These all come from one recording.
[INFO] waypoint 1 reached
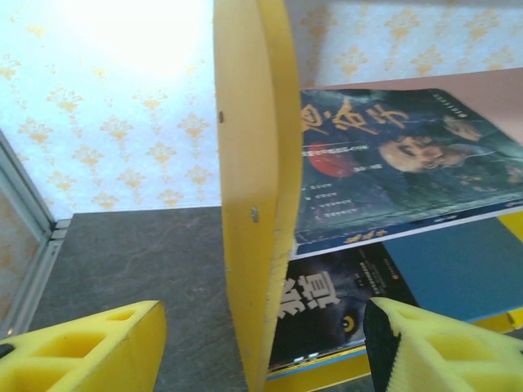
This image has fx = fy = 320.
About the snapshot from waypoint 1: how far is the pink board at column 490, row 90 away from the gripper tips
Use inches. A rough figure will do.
The fingertips are 16 inches from the pink board at column 490, row 90.
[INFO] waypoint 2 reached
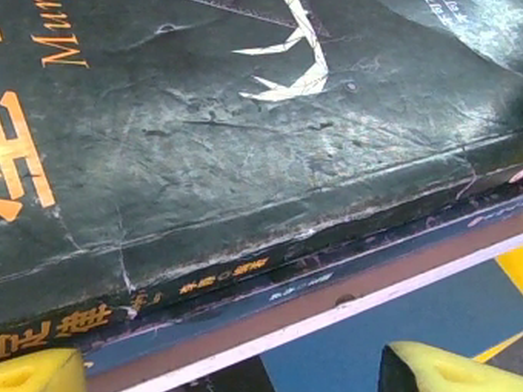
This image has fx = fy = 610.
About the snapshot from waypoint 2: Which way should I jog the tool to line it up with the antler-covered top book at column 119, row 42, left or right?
It's left for the antler-covered top book at column 119, row 42.
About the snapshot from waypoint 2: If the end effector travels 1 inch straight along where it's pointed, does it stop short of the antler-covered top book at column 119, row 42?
yes
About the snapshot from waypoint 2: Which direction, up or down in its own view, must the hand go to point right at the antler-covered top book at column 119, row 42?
Shift up, then it points at the antler-covered top book at column 119, row 42.
